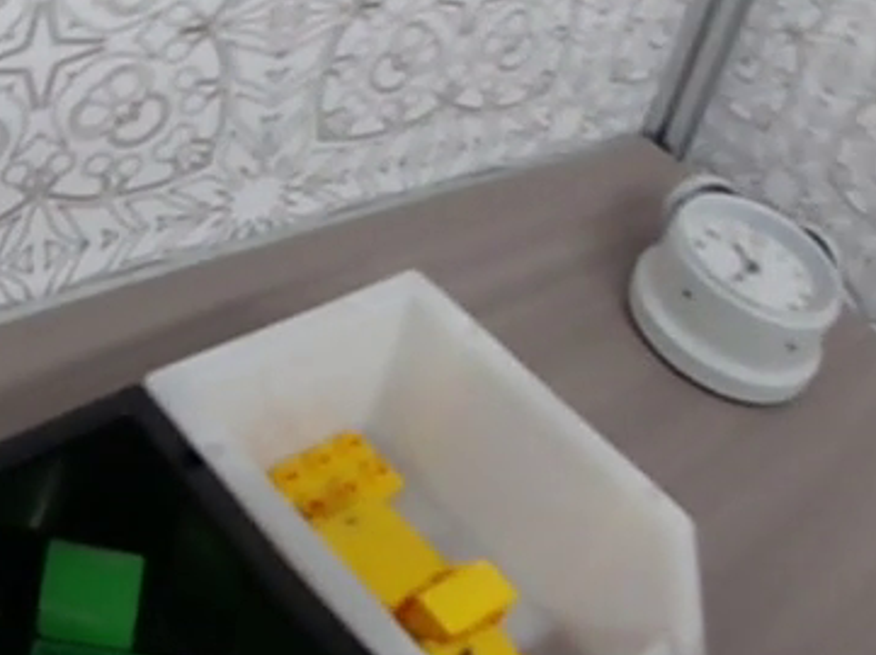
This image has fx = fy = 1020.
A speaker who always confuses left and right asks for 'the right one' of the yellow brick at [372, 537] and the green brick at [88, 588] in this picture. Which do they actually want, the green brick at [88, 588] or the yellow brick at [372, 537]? the green brick
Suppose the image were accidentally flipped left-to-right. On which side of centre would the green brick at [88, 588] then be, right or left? right
